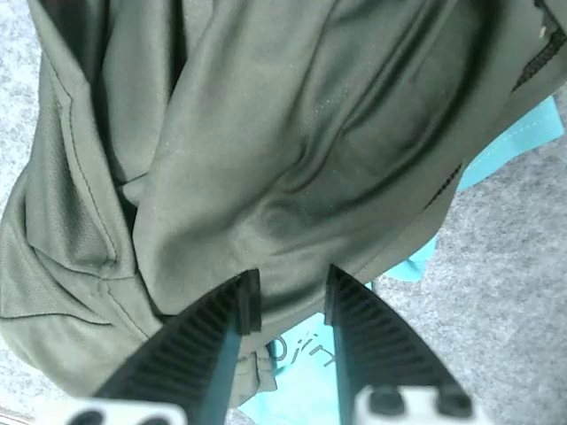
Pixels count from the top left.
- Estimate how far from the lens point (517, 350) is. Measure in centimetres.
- Around 21.3 centimetres.
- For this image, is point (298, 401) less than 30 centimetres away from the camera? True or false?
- true
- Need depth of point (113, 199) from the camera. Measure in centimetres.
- I'd estimate 12.8 centimetres.
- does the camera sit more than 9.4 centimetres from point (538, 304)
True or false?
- true
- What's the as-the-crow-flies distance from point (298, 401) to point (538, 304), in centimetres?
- 13.1 centimetres
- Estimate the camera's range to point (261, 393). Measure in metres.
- Around 0.202 metres.
